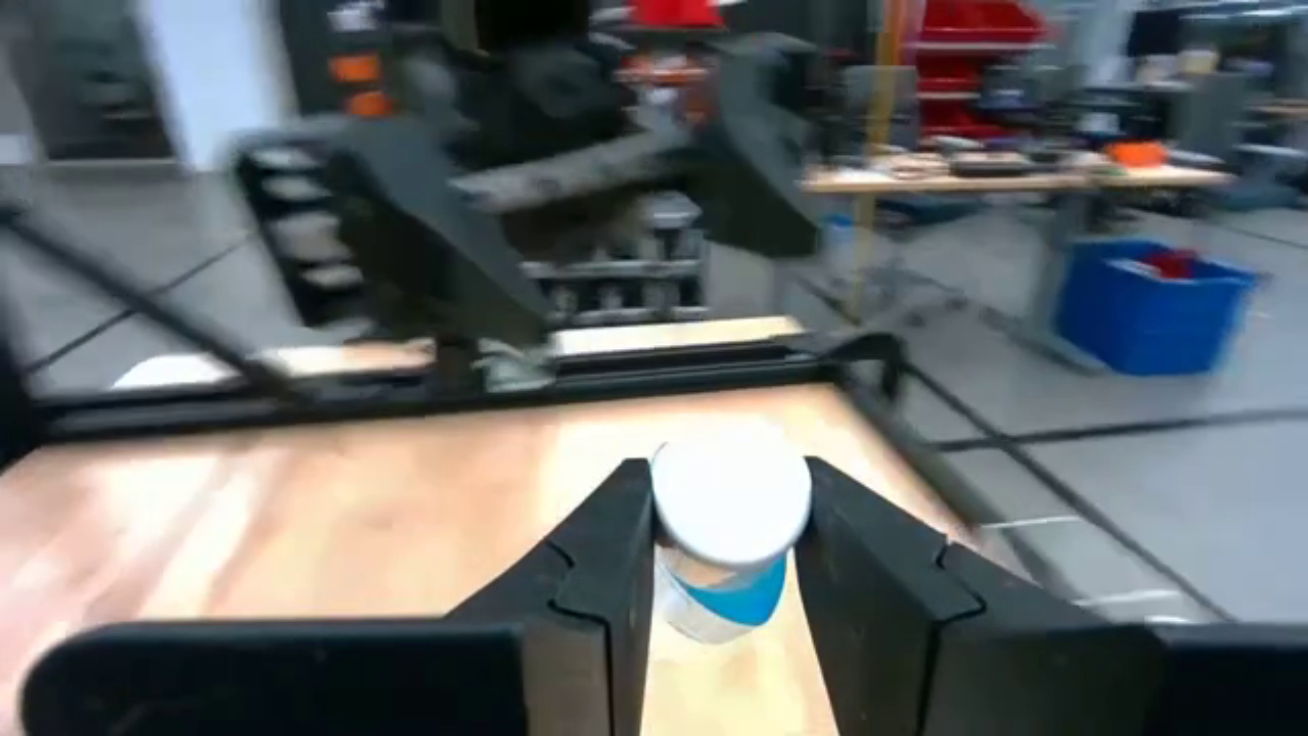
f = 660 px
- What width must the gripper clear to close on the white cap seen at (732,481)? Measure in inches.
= 0.9
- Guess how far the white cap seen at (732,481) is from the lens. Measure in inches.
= 3.6
